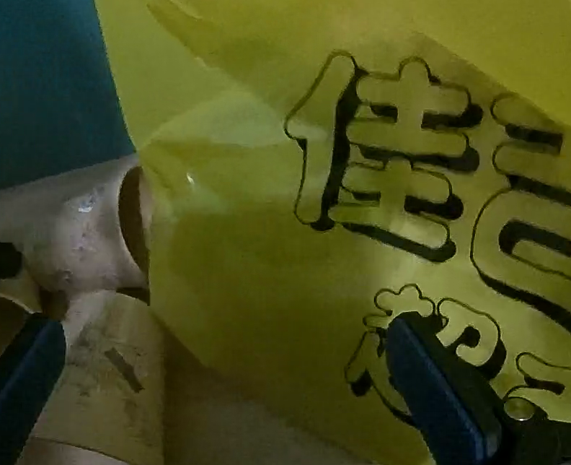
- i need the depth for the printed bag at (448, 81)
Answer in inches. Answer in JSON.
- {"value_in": 4.5}
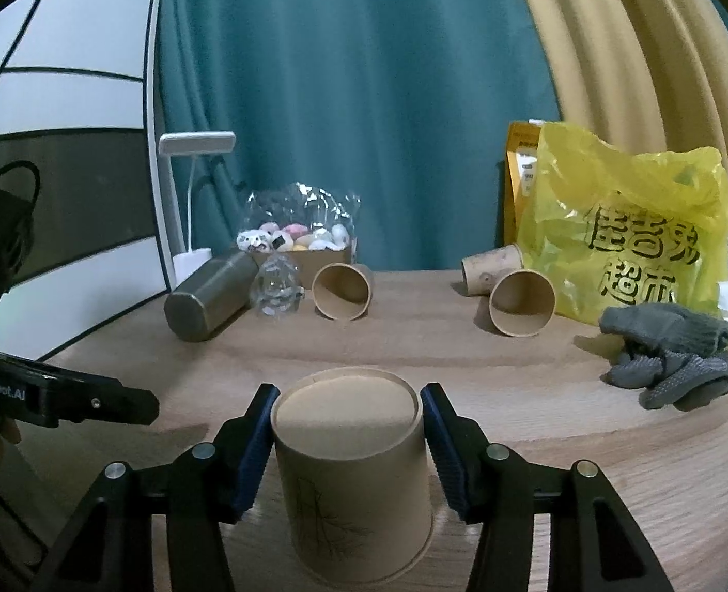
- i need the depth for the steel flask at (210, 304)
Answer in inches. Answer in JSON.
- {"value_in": 13.8}
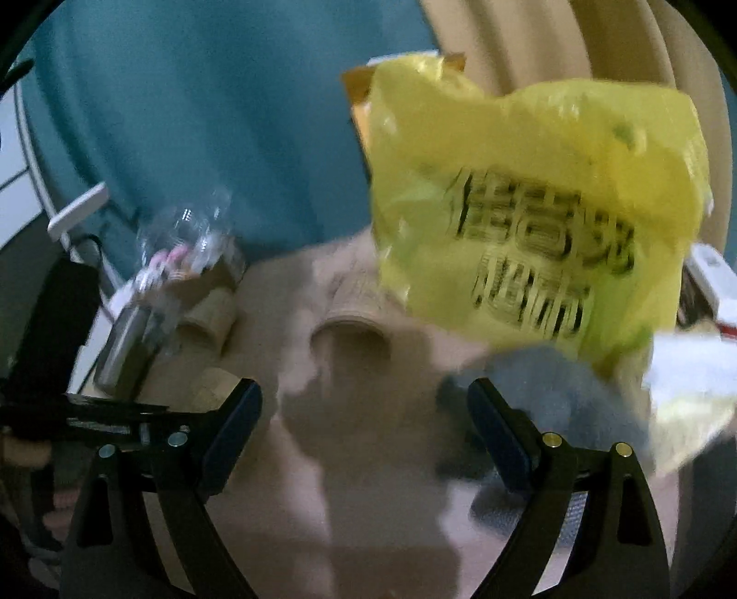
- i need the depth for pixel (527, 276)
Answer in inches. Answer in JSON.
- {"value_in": 7.7}
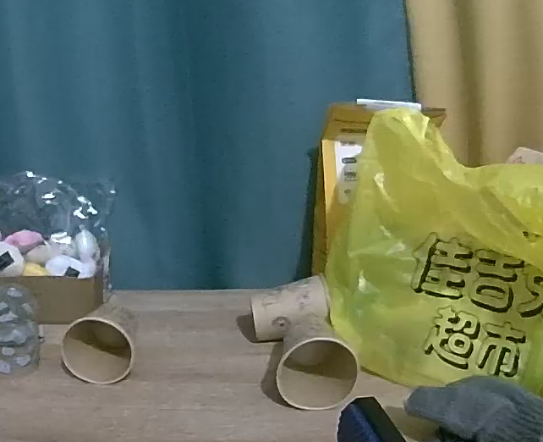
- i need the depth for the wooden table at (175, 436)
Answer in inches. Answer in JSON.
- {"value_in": 16.1}
